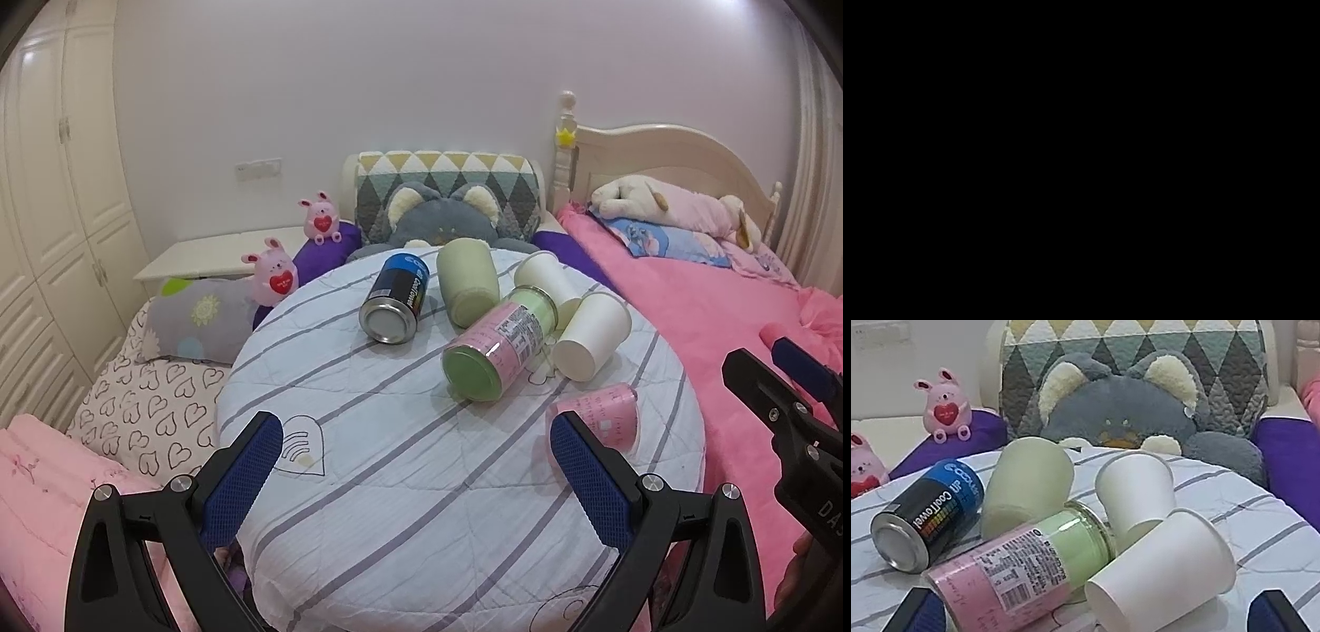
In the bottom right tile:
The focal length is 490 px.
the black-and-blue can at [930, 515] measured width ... 6.4 cm
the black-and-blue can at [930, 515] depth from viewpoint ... 39.7 cm
